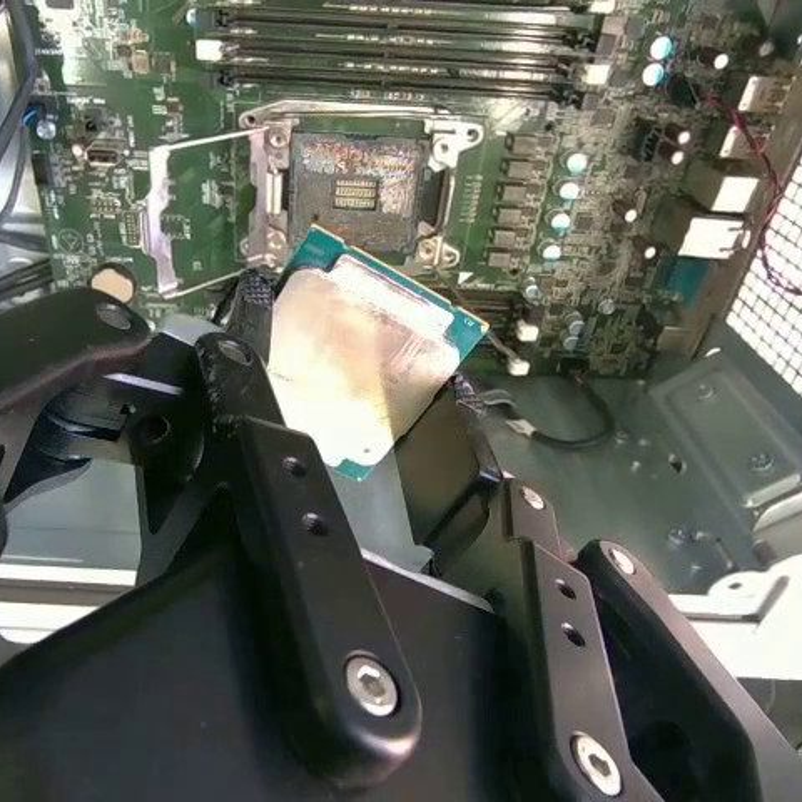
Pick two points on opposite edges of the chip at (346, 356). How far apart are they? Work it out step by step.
Physical size: about 3.9 cm
Opposite edges: (273, 312), (425, 405)
Apparent size = sqrt((425 - 273)^2 + (405 - 312)^2) = 178 px
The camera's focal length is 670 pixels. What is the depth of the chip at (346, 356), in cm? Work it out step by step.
Distance from the camera = focal length * physical size / apparent size = 670 * 3.9 / 178 = 14.7 cm
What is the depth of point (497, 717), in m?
0.072
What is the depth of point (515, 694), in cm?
7.4
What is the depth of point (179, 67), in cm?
26.7
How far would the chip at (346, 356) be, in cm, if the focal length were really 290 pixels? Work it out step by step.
Distance from the camera = focal length * physical size / apparent size = 290 * 3.9 / 178 = 6.4 cm
